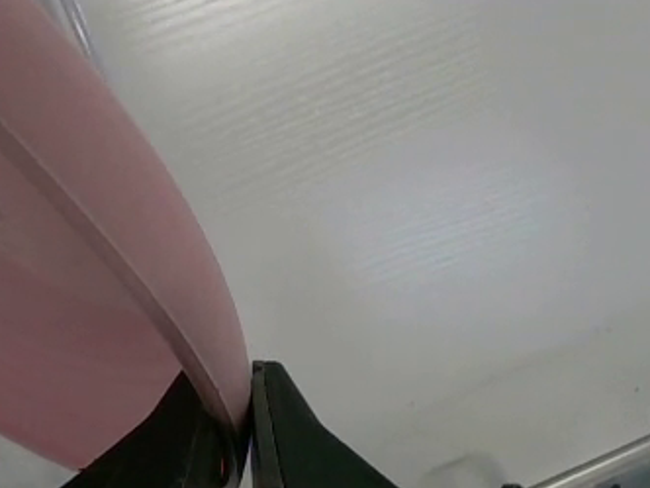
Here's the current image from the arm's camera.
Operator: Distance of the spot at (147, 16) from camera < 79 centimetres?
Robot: Yes
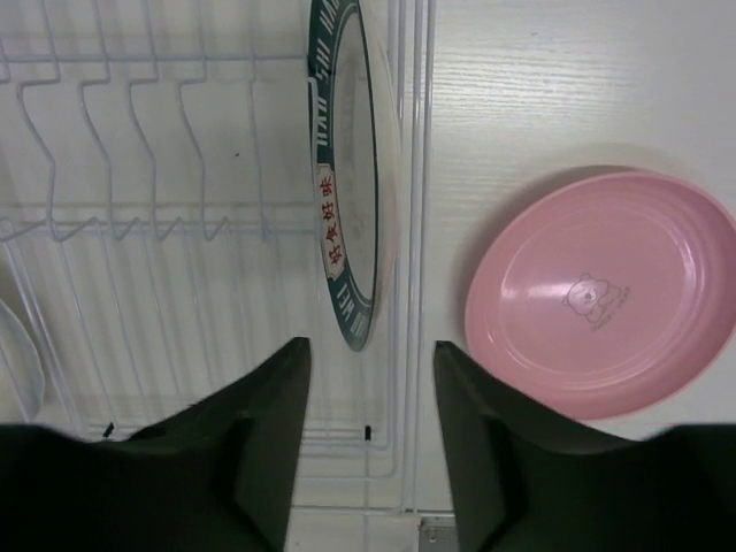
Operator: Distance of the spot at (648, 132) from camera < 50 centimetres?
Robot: Yes
